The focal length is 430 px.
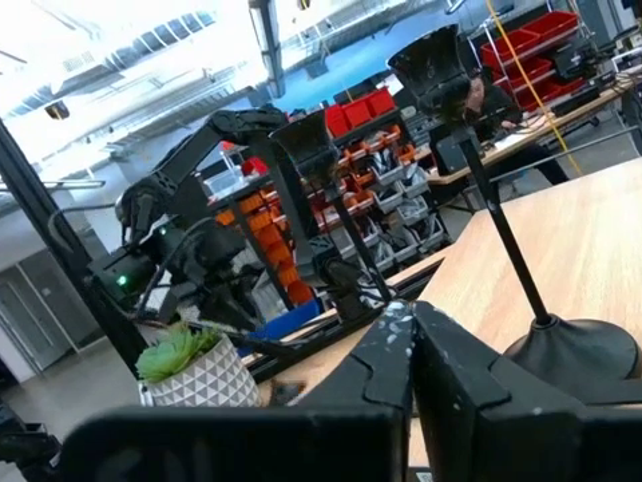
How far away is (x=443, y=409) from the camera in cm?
7.2

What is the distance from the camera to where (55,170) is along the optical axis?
4546 mm

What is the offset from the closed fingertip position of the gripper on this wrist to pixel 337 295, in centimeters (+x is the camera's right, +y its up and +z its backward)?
(1.1, -8.0, -69.1)

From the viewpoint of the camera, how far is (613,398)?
0.439ft

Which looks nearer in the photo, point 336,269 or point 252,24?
point 336,269

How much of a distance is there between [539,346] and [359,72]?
192.49 inches

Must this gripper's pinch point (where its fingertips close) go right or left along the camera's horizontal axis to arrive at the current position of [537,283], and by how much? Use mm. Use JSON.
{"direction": "right", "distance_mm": 137}

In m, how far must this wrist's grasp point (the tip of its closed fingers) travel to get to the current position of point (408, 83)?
0.114

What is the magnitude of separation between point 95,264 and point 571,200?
1.941ft

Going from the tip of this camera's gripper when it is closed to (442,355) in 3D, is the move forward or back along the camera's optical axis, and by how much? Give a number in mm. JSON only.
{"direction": "back", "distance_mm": 34}

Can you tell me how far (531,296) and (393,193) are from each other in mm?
2349

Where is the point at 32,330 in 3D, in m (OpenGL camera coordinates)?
(-3.119, -0.971, -5.000)

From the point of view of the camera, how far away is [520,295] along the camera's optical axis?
0.981 ft

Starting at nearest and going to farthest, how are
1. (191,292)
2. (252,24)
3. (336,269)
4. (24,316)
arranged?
(191,292) < (336,269) < (252,24) < (24,316)

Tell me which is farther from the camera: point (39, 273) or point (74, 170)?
point (39, 273)

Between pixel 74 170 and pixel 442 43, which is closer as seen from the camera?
pixel 442 43

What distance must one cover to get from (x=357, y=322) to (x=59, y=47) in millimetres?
4097

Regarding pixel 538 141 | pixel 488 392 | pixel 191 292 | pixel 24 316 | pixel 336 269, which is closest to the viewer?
pixel 488 392

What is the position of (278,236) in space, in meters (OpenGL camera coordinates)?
(-0.266, 0.030, -2.880)

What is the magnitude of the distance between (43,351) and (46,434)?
500.8 cm

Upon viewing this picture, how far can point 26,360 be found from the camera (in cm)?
497.2

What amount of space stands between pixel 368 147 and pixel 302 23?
9.100ft

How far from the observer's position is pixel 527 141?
2.416 metres

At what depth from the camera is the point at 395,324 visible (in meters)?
0.088

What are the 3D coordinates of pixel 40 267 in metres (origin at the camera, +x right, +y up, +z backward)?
(-3.038, -0.286, -5.012)

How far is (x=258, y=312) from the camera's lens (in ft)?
2.060

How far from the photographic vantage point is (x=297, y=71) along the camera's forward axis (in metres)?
4.762
